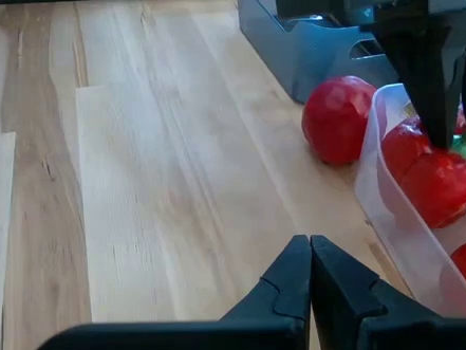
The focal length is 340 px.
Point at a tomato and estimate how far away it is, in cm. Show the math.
Location: (339, 120)
Edge pixels: (324, 163), (345, 76)
Apparent size = sqrt((345 - 324)**2 + (163 - 76)**2) = 89 px
Real size ~ 6.8 cm
Distance from the camera = focal length * real size / apparent size = 340 * 6.8 / 89 = 26.0 cm
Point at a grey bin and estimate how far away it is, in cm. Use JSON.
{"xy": [301, 48], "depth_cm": 28.1}
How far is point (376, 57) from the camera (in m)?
0.30
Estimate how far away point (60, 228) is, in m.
0.22
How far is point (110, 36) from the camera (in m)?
0.37
